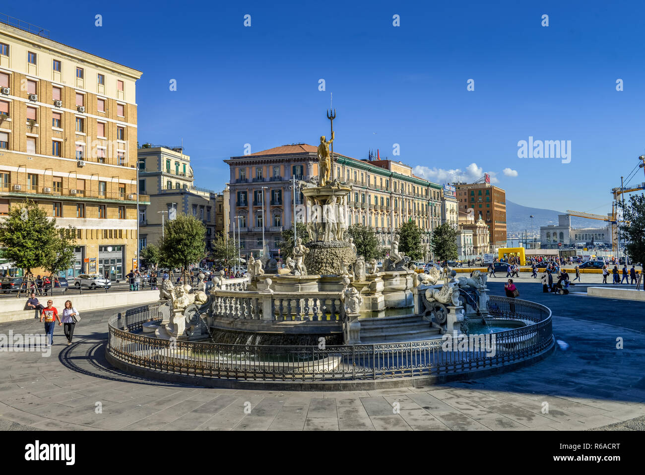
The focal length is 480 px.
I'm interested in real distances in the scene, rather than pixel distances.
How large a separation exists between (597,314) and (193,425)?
18.6 metres

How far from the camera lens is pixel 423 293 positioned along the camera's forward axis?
1430 cm

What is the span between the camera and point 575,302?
81.0 feet

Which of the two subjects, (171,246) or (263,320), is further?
(171,246)

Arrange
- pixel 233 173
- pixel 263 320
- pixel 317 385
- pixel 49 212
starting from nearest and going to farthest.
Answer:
pixel 317 385, pixel 263 320, pixel 49 212, pixel 233 173

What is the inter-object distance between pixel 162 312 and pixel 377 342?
7.69 m

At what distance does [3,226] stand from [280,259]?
2438 cm

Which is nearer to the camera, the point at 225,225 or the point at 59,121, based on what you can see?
the point at 59,121

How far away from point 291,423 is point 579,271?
47.2 m

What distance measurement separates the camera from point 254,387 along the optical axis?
9805 millimetres

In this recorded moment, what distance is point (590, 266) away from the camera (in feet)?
171

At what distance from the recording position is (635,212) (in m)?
26.6

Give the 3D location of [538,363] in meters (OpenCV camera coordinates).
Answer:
(5.20, 3.04, 11.47)

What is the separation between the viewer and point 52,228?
2855 cm

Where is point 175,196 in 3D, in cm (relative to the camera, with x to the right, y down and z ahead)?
(-2102, -583, 6812)

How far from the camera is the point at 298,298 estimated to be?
13.2 meters

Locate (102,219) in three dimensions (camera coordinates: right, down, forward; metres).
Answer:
(-20.24, -1.69, 43.81)

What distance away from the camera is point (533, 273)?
47438 millimetres

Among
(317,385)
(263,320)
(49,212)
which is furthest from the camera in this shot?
(49,212)

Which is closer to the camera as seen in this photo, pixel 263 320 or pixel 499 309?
pixel 263 320

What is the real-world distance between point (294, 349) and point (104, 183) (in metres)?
38.1

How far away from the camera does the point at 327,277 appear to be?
659 inches

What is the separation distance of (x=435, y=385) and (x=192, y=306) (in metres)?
7.73
